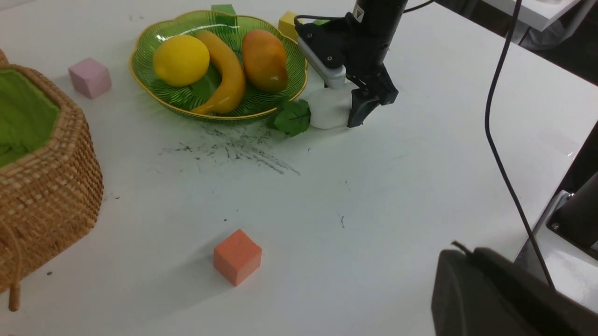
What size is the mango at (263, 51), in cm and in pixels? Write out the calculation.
Physical size: about 9.3 cm
Endpoints: (261, 29), (267, 92)
Size in pixels = sqrt((267 - 261)^2 + (92 - 29)^2) = 63 px
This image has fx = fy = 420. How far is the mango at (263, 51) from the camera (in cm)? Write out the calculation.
Depth = focal length * physical size / size in pixels = 420 * 9.3 / 63 = 62.0 cm
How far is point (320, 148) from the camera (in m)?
0.558
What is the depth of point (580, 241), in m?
0.507
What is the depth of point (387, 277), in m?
0.454
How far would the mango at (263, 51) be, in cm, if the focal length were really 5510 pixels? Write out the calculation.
Depth = focal length * physical size / size in pixels = 5510 * 9.3 / 63 = 813.4 cm
